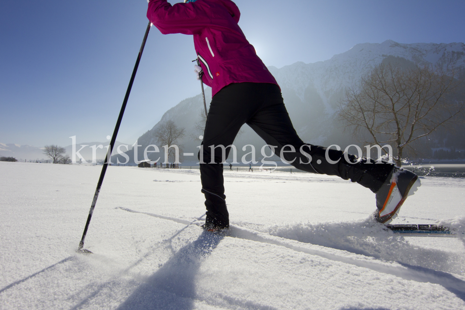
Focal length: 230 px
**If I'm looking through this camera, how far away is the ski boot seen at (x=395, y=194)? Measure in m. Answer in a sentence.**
From where the picture was taken, the ski boot seen at (x=395, y=194) is about 1.029 m away.

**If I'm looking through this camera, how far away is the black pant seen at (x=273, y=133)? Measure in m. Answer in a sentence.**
From where the picture was taken, the black pant seen at (x=273, y=133) is about 1.257 m away.

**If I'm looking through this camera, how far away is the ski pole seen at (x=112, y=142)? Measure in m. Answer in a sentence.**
From where the picture was taken, the ski pole seen at (x=112, y=142) is about 1.258 m away.

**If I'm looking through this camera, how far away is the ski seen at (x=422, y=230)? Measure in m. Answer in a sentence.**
From where the picture was taken, the ski seen at (x=422, y=230) is about 1.076 m away.

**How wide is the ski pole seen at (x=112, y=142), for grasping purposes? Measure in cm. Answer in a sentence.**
A grasp on the ski pole seen at (x=112, y=142) requires a jaw opening of about 1.9 cm.

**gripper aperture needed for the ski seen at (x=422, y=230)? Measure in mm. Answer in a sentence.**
Side to side, the width of the ski seen at (x=422, y=230) is about 56 mm.

